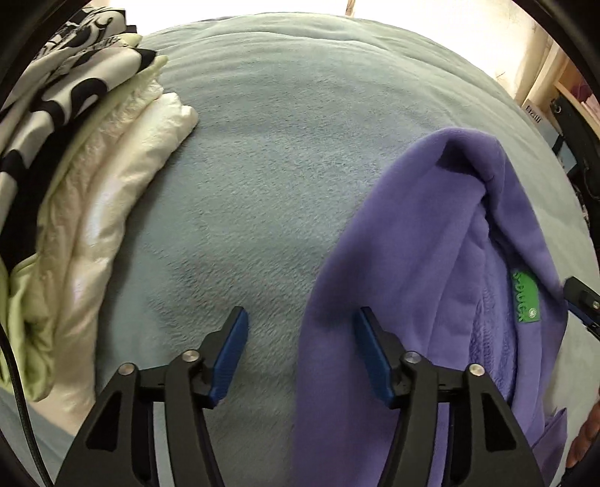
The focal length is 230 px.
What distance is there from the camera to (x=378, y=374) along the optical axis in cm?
7.4

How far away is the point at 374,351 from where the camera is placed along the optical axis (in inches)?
3.24

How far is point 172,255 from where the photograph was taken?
0.117 meters

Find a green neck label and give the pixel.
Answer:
(525, 300)

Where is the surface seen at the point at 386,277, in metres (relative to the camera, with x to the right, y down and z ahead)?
(0.042, 0.011, 0.107)

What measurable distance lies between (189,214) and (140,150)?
6.5cm

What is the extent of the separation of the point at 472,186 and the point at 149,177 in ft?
0.718

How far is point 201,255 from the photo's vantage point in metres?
0.118

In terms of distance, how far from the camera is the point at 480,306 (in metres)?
0.116

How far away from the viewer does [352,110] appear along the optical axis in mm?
166

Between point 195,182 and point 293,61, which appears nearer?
point 195,182

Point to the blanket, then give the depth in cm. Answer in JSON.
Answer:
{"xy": [281, 150], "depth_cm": 14.4}

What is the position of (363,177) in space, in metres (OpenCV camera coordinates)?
(0.042, -0.051, 0.143)

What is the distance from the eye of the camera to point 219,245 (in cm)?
12.1

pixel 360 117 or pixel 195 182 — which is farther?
pixel 360 117

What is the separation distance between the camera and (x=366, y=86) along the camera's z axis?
0.185 meters

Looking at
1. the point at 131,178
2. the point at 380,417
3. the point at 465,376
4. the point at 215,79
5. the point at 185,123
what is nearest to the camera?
the point at 465,376

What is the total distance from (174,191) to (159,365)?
106mm

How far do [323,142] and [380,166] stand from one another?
0.143ft
